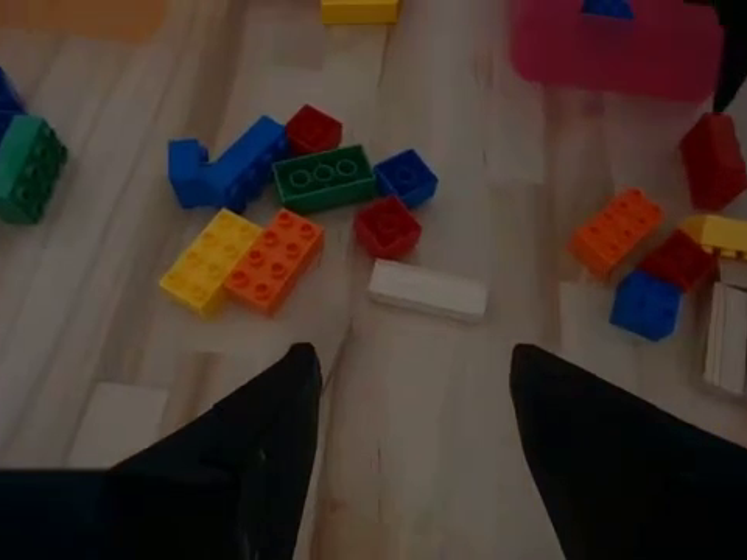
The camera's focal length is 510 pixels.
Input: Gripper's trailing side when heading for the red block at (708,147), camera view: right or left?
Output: left
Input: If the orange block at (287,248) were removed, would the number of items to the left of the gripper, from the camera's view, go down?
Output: yes
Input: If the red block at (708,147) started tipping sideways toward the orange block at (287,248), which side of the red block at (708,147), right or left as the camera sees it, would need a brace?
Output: left
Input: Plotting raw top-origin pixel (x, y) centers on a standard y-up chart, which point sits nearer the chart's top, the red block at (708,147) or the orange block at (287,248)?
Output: the orange block
